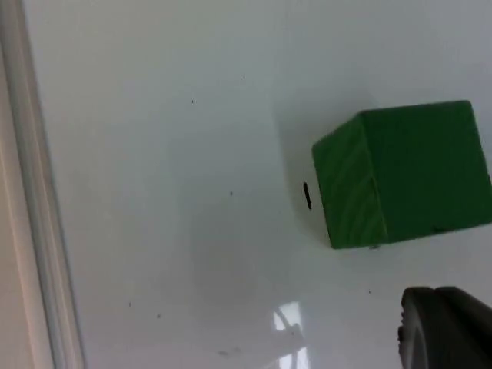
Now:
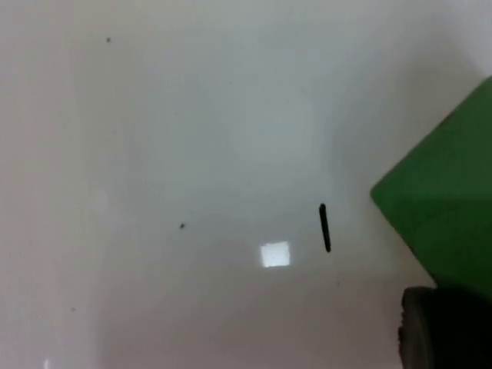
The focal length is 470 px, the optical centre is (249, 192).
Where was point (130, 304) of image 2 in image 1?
[207, 240]
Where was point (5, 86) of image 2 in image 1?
[142, 128]
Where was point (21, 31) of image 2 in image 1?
[149, 101]
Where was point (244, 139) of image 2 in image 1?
[265, 153]
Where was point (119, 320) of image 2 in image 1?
[202, 249]
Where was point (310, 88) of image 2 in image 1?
[299, 125]
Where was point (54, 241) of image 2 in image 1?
[167, 206]
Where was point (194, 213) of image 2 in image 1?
[239, 192]
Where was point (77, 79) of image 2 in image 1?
[177, 124]
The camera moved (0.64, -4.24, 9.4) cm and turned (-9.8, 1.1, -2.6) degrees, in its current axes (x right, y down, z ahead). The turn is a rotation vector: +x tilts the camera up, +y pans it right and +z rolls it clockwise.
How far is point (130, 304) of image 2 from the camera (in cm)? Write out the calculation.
Same point in image 1: (207, 240)
Lens distortion: small
With the camera's turn undone = (207, 240) rotated by (9.8, -1.1, 2.6) degrees = (198, 157)
Disparity in y = 157 - 304 = -147 px
Pixels from centre = 157 - 192 = -35 px
Depth = (focal length * move down - pixels from centre * move ahead) / disparity = (470 * (-4.24) - (-35) * 9.4) / (-147) = (-1992.8 - (-329)) / (-147) = -1663.8 / (-147) = 11.3 cm
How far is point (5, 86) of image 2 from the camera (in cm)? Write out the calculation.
Same point in image 1: (142, 128)
Lens distortion: small
With the camera's turn undone = (142, 128) rotated by (9.8, -1.1, 2.6) degrees = (133, 38)
Disparity in x = 133 - 5 = 128 px
Pixels from centre = 133 - 249 = -116 px
Depth = (focal length * move right - pixels from centre * move ahead) / disparity = (470 * 0.64 - (-116) * 9.4) / 128 = (300.8 - (-1090.4)) / 128 = 1391.2 / 128 = 10.9 cm
